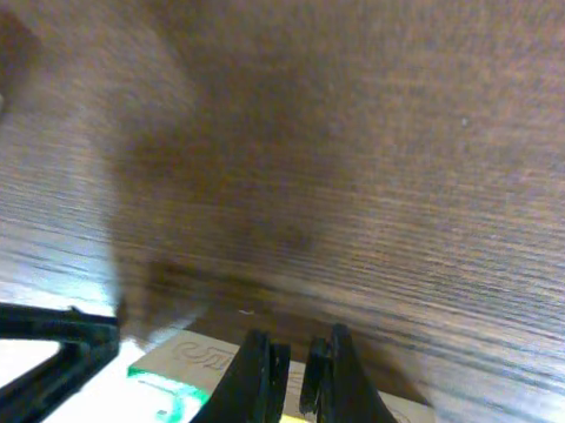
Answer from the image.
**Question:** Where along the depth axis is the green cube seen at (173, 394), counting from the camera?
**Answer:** Approx. 11.2 cm.

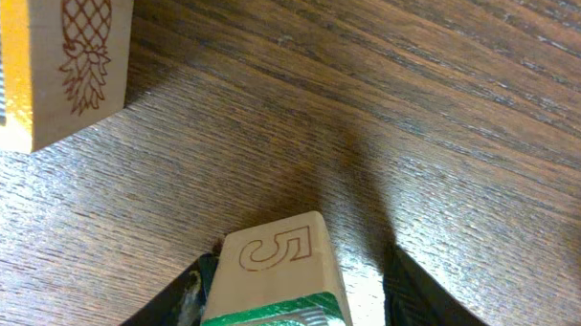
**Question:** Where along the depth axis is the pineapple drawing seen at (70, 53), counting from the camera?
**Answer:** Approx. 5.5 cm.

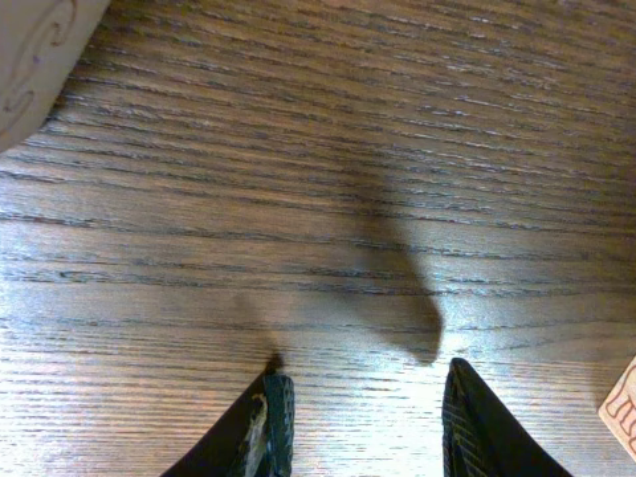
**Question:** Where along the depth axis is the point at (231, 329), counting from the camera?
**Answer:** Approx. 9.0 cm.

